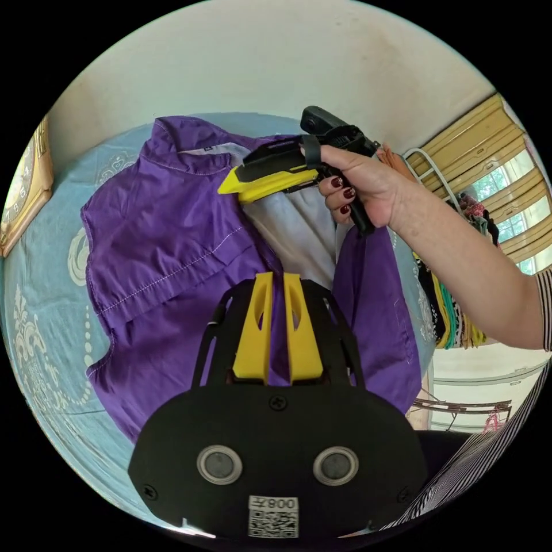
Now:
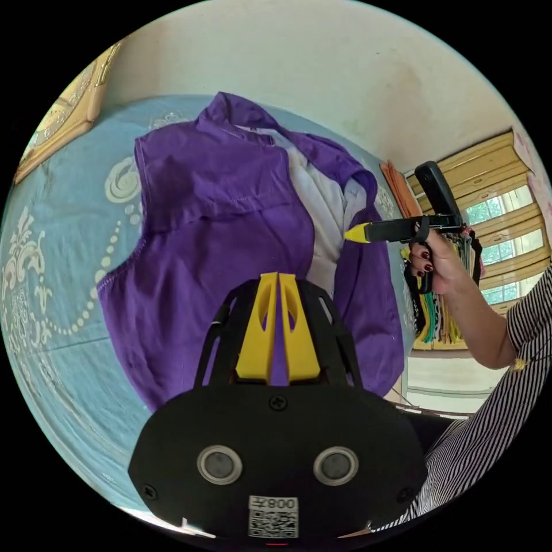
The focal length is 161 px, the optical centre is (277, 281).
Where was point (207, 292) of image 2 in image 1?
[177, 381]
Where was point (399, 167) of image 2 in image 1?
[396, 148]
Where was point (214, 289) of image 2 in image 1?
[184, 377]
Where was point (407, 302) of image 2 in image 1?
[424, 309]
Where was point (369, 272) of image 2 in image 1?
[375, 300]
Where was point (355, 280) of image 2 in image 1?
[357, 316]
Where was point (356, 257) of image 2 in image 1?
[354, 286]
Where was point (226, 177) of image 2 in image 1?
[173, 237]
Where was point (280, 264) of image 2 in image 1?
hidden
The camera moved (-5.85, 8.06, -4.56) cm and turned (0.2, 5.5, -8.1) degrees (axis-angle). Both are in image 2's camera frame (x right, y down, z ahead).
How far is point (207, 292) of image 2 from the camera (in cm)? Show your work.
In image 1: (177, 381)
Lens distortion: too large to triangulate
Estimated depth ≈ 17.2 cm
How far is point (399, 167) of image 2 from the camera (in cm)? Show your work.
In image 1: (396, 148)
Lens distortion: too large to triangulate
Estimated depth ≈ 85.9 cm
